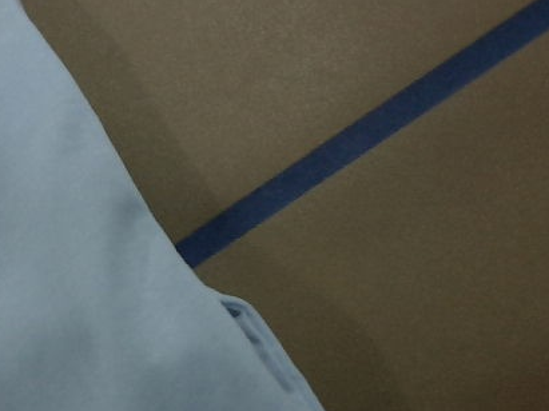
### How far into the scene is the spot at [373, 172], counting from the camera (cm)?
It's roughly 19.0 cm from the lens.

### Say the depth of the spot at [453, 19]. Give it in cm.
Approximately 20.0 cm.

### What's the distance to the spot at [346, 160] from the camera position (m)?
That's 0.192 m.

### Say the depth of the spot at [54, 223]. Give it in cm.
It's about 19.2 cm away.

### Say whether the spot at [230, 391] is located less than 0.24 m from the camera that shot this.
yes

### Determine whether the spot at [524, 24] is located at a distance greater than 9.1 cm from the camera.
yes

